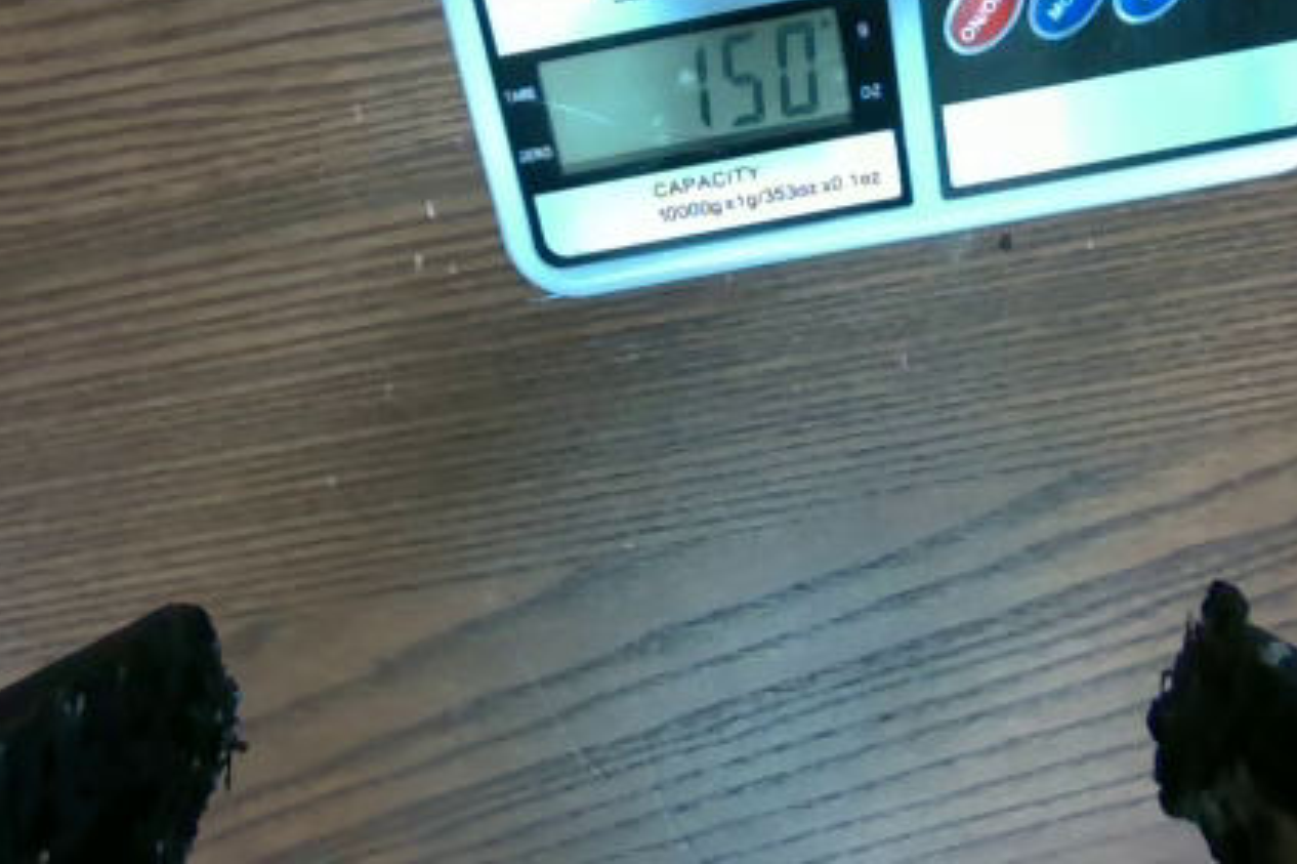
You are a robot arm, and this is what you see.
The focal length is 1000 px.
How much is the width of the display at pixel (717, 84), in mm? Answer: 19 mm
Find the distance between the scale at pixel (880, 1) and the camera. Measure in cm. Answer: 16.8 cm
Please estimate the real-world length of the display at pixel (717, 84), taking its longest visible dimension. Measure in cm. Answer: 5.2 cm
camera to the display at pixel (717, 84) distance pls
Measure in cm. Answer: 17.3 cm
